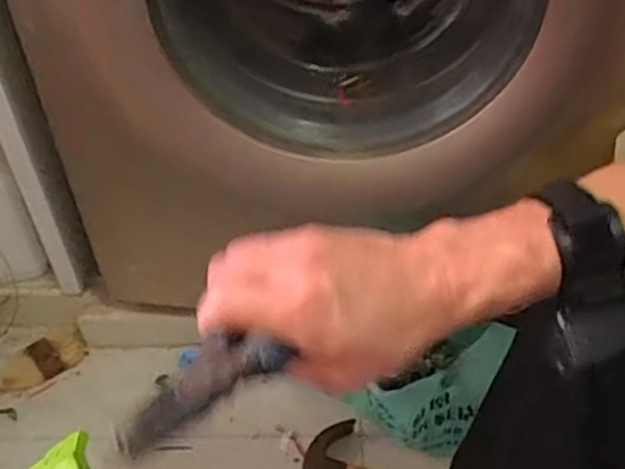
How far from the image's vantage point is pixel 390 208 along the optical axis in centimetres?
74.5

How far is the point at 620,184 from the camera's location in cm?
37.6

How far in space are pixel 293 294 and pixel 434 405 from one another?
487 millimetres

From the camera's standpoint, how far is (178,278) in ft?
2.777

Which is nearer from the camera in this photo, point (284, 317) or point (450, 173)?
point (284, 317)

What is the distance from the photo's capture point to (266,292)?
1.161 ft

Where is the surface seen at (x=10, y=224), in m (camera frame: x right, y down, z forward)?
(-0.383, -0.012, 0.884)

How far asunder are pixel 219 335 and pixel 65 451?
28.3cm

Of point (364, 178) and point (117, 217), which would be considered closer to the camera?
point (364, 178)

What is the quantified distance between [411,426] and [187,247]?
334 mm

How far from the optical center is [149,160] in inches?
28.07

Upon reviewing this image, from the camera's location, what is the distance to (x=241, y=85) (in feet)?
2.353

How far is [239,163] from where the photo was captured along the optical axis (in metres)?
0.702

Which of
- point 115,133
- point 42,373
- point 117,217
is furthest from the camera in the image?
point 42,373

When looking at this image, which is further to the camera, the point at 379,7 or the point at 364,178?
the point at 379,7

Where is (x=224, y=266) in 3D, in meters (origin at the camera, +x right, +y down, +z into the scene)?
(-0.048, 0.018, 0.381)

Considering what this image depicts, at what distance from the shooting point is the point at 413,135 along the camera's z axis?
71.0 centimetres

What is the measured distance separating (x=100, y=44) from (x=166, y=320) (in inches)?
17.17

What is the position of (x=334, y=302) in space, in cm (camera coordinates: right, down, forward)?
(1.1, 3.5, 35.0)

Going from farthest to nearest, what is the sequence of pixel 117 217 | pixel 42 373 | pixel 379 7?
pixel 379 7 > pixel 42 373 > pixel 117 217

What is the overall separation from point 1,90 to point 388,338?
0.533m

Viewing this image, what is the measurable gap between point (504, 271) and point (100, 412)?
2.183 ft

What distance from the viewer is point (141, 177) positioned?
2.403 ft
